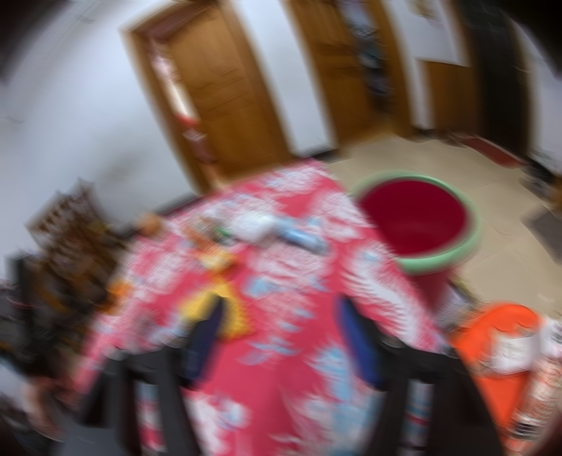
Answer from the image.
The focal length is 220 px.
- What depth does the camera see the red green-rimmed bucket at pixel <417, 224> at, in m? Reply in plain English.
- It's about 0.422 m away.
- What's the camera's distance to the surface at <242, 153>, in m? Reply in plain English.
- Roughly 2.093 m from the viewpoint.
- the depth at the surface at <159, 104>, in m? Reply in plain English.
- About 1.339 m from the camera.
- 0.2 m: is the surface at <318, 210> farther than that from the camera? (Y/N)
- Y
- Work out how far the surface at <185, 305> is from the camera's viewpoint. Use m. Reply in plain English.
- The surface at <185, 305> sits about 0.263 m away.
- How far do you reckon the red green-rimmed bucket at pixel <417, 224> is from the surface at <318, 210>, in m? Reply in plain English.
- Close to 0.262 m.
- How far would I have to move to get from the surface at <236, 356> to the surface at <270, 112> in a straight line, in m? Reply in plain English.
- Close to 1.856 m.
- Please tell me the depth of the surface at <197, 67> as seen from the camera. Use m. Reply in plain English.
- It's about 1.459 m away.
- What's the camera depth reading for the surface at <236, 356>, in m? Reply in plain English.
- 0.203 m from the camera.
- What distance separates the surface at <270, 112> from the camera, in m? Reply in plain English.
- 1.586 m.
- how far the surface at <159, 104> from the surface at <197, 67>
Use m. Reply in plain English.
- They're about 0.581 m apart.
